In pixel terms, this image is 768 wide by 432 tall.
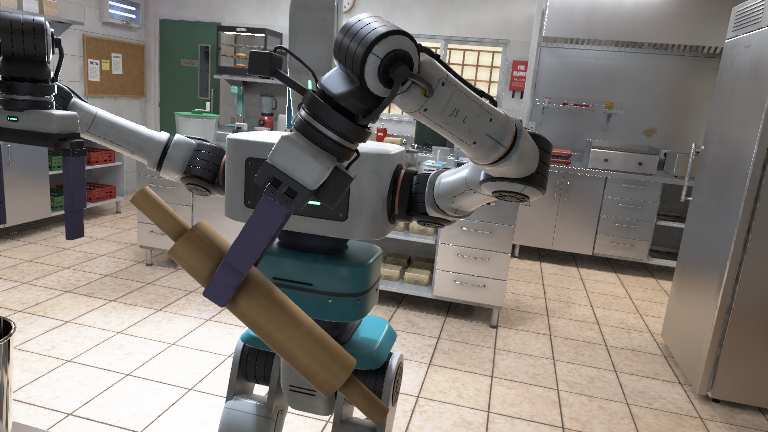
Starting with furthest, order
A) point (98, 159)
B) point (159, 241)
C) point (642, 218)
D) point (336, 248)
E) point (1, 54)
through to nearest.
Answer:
point (98, 159) → point (642, 218) → point (159, 241) → point (336, 248) → point (1, 54)

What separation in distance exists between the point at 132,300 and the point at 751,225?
133.57 inches

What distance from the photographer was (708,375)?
263.2 cm

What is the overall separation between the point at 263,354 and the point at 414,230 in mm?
2277

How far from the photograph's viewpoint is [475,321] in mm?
3417

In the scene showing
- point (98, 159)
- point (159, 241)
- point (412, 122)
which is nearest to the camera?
point (159, 241)

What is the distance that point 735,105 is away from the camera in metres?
2.68

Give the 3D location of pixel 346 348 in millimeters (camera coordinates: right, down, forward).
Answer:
(-79, 280, 1122)

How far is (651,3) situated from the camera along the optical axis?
4.15 m

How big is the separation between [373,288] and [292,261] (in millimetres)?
174

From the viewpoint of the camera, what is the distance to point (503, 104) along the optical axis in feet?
17.34

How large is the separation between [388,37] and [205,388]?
232.6 cm

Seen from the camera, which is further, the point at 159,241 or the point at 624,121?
the point at 624,121

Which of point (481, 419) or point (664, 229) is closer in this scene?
point (481, 419)

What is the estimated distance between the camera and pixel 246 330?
46.99 inches

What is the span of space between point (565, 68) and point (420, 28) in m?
1.48

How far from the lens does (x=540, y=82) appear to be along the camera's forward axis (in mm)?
5161

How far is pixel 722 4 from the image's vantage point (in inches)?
159.02

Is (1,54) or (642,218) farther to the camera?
(642,218)

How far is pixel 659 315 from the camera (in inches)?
150.02

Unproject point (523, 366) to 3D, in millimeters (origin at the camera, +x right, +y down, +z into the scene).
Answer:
(757, 817, 2877)

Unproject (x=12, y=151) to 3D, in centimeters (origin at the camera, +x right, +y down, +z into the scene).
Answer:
(-279.5, -48.5, 398.8)

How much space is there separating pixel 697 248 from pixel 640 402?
92.4 centimetres
